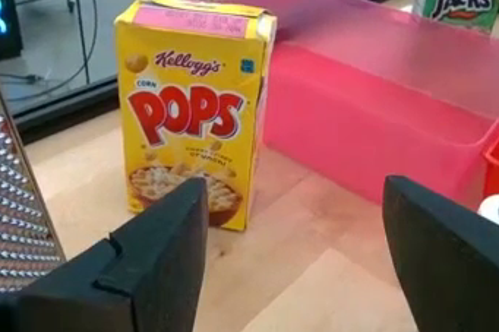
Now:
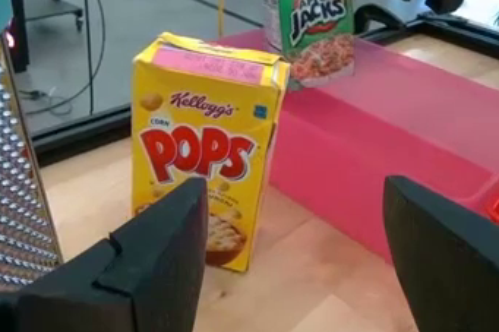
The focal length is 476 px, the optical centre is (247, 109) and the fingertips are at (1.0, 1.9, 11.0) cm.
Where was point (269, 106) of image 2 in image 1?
[256, 59]
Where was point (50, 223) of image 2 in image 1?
[38, 197]
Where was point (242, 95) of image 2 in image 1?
[227, 50]
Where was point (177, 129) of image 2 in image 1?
[165, 90]
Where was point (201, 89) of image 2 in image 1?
[185, 46]
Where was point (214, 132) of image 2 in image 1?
[202, 90]
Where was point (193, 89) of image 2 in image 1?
[178, 47]
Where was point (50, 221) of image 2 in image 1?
[39, 195]
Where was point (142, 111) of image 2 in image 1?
[128, 74]
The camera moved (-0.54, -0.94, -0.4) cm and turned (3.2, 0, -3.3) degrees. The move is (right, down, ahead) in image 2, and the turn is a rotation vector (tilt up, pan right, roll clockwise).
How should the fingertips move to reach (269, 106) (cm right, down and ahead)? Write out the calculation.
Match in image 1: (256, 59)
Lens distortion: small
Without the rotation = (256, 59) rotated by (-3.2, 0, 3.3) degrees = (258, 86)
Parallax in y = 86 - 106 = -20 px
Pixels from centre = 86 - 109 = -23 px
Depth = (focal length × move down - pixels from centre × move ahead) / parallax = (476 × (-0.94) - (-23) × (-0.4)) / (-20) = (-447.44 - 9.2) / (-20) = -456.64 / (-20) = 22.8 cm
Right of the camera = (x - centre x) × depth / focal length = (269 - 247) × 22.8 / 476 = 1.1 cm
Down from the camera = (y - centre y) × depth / focal length = (106 - 109) × 22.8 / 476 = -0.1 cm
Offset = (right, down, depth) - fingertips = (1.1, -0.1, 22.8) - (1.0, 1.9, 11.0) = (0.1, -2.0, 11.8) cm
Would the fingertips close on that exact spot? no
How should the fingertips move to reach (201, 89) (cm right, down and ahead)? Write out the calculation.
Match in image 1: (185, 46)
Lens distortion: small
Without the rotation = (185, 46) rotated by (-3.2, 0, 3.3) degrees = (188, 69)
Parallax in y = 69 - 89 = -20 px
Pixels from centre = 69 - 109 = -40 px
Depth = (focal length × move down - pixels from centre × move ahead) / parallax = (476 × (-0.94) - (-40) × (-0.4)) / (-20) = (-447.44 - 16) / (-20) = -463.44 / (-20) = 23.2 cm
Right of the camera = (x - centre x) × depth / focal length = (201 - 247) × 23.2 / 476 = -2.2 cm
Down from the camera = (y - centre y) × depth / focal length = (89 - 109) × 23.2 / 476 = -1.0 cm
Offset = (right, down, depth) - fingertips = (-2.2, -1.0, 23.2) - (1.0, 1.9, 11.0) = (-3.2, -2.9, 12.2) cm
Would the fingertips close on that exact spot? no
